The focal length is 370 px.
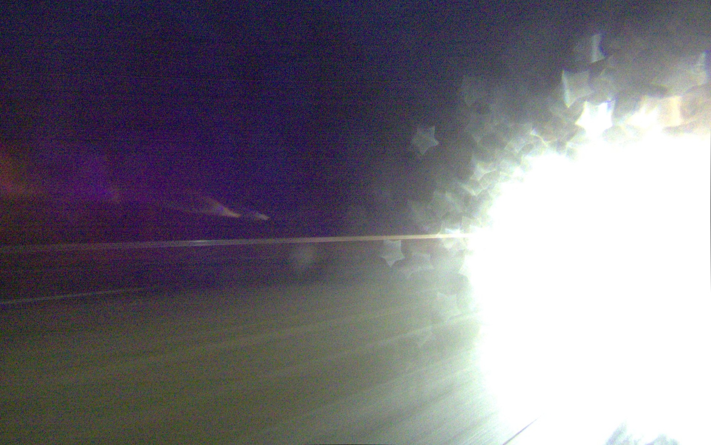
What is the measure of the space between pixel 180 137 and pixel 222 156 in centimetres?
944

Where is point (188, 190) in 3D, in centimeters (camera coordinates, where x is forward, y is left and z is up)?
(3244, 1430, 234)

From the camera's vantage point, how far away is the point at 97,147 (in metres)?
35.6

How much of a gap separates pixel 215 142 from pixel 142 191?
13.5 m

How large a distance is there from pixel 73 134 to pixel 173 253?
25.3m

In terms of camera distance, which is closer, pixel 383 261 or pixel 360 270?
pixel 360 270

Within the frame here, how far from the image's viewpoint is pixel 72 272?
1155 centimetres

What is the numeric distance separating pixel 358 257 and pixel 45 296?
33.8ft

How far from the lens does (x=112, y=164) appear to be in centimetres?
3695

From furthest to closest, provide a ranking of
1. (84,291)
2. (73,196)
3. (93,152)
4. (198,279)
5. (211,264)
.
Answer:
(93,152) → (73,196) → (211,264) → (198,279) → (84,291)

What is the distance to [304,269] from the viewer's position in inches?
430

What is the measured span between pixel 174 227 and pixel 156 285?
22.7 metres

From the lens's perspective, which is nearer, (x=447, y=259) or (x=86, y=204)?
(x=447, y=259)

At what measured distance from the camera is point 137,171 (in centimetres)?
2771

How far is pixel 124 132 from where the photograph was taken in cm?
2901

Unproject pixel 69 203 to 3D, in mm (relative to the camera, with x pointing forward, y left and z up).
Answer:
(29587, 22678, 1180)

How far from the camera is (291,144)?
1261 inches

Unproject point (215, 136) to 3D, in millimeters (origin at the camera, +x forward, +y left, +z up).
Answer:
(37627, 13832, 8020)

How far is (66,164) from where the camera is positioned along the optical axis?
29.5m

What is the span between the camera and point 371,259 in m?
14.1

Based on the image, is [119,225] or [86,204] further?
[119,225]

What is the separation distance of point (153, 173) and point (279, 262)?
23.0 metres

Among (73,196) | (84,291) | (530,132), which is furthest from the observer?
(530,132)
